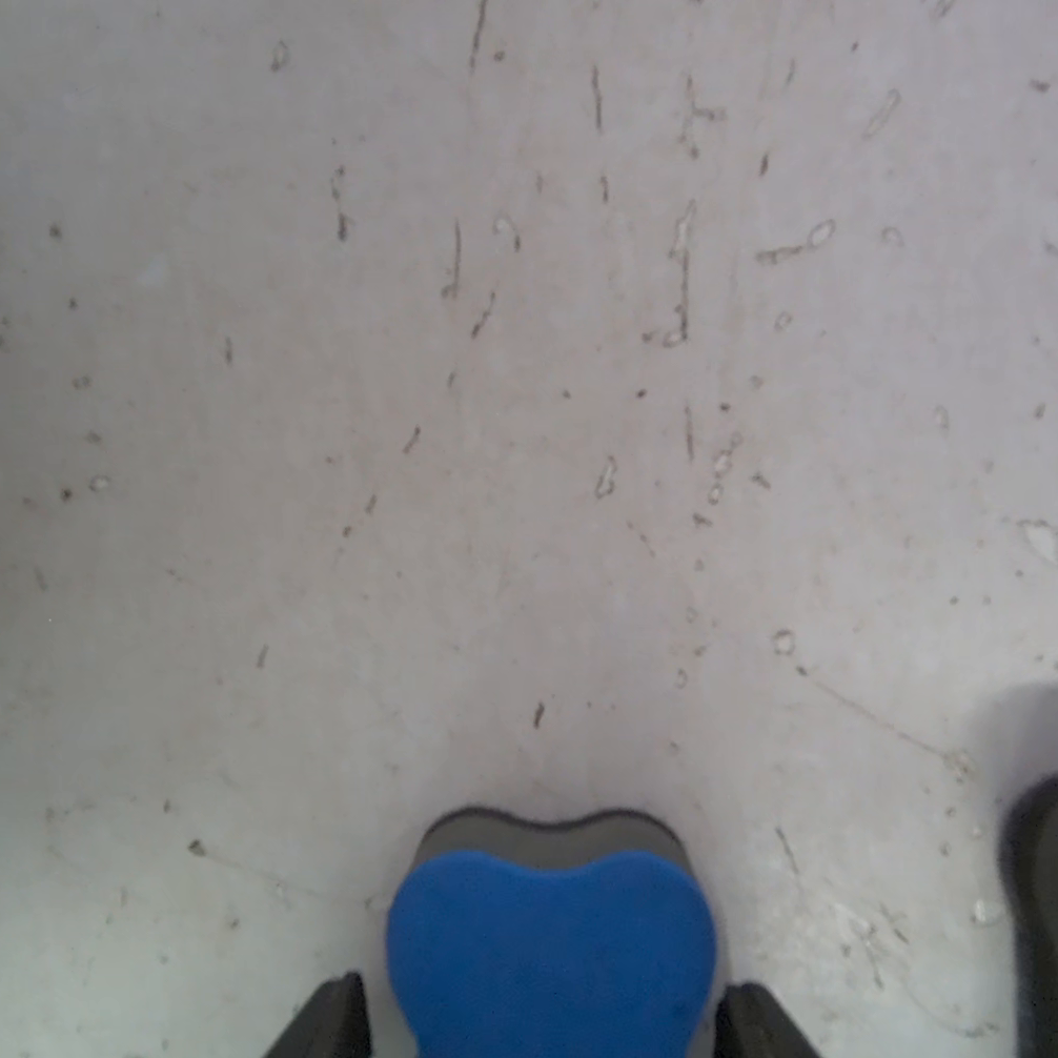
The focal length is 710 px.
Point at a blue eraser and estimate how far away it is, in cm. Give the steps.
Pixel: (548, 1037)
Edges: (419, 1055), (687, 1055)
Span in the image = 687 - 419 = 268 px
Actual span ≈ 3.0 cm
Depth = focal length × actual span / span in the image = 710 × 3.0 / 268 = 7.9 cm
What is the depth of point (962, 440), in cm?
9.5
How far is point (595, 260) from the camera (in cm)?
9.4
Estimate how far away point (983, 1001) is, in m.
0.100
